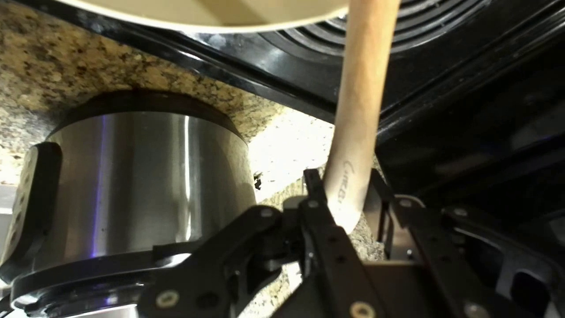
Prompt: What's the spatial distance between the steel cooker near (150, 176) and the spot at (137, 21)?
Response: About 16.5 cm.

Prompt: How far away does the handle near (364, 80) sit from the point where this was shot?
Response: Roughly 14.0 cm.

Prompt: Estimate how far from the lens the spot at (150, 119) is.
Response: Somewhere near 30.9 cm.

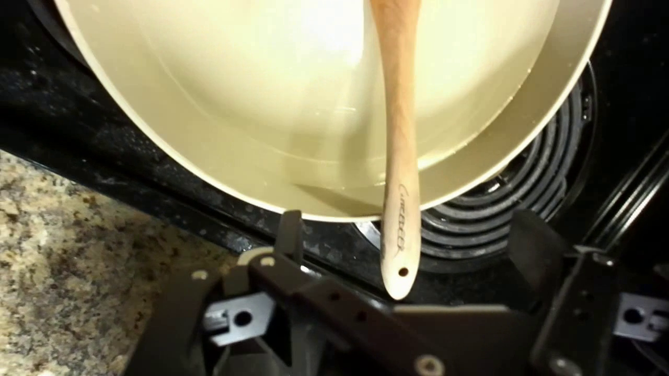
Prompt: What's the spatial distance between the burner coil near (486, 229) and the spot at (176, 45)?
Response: About 26.1 cm.

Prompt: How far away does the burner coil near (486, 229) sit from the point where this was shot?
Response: Roughly 31.5 cm.

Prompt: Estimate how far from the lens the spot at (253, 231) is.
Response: Somewhere near 28.4 cm.

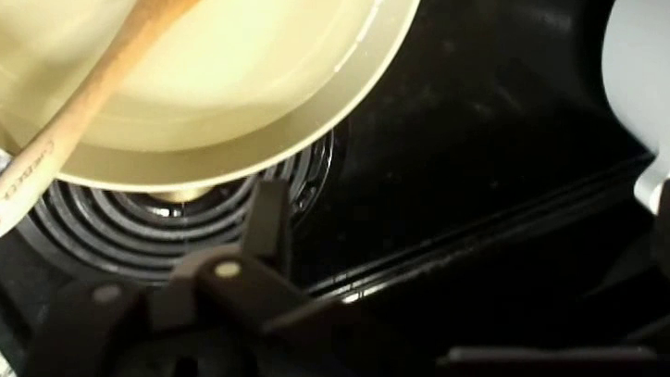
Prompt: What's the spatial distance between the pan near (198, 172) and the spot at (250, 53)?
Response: About 8.0 cm.

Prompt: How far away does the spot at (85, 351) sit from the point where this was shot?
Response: Roughly 9.7 cm.

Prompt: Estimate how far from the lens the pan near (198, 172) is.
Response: Somewhere near 41.4 cm.

